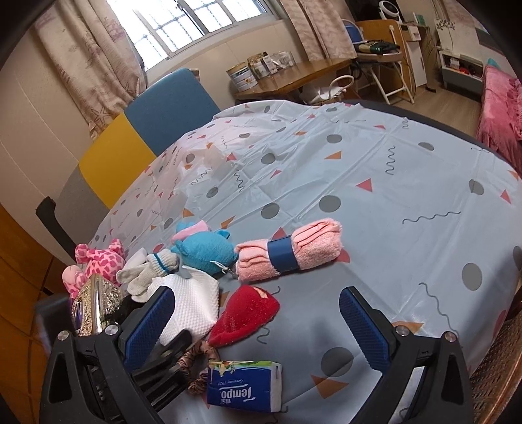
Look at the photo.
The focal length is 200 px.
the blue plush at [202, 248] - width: 0.071 m
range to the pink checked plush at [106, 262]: 0.357 m
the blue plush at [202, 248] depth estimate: 0.243 m
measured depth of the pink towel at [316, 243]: 0.190 m
